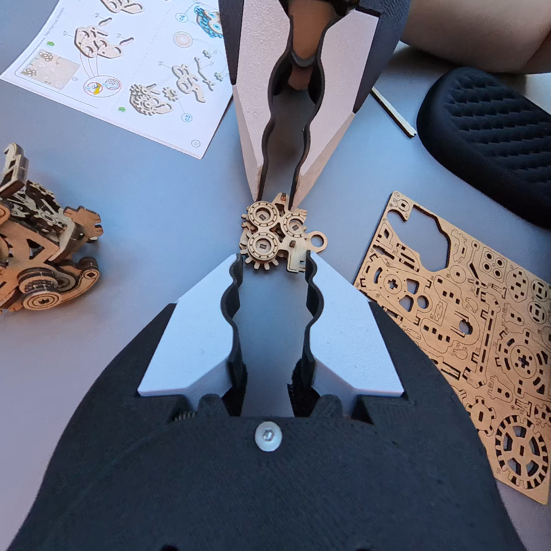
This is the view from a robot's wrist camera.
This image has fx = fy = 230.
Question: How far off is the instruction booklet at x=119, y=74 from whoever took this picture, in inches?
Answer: Roughly 6.9 inches.

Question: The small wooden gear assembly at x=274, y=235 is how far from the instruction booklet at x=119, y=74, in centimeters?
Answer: They're about 17.4 centimeters apart.

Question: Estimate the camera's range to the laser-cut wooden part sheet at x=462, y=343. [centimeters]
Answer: 17.4 centimeters from the camera.

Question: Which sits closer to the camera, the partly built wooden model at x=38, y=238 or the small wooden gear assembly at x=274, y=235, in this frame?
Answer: That's the partly built wooden model.

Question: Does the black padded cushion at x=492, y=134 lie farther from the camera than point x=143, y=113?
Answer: Yes

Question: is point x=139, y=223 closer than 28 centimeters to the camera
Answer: Yes

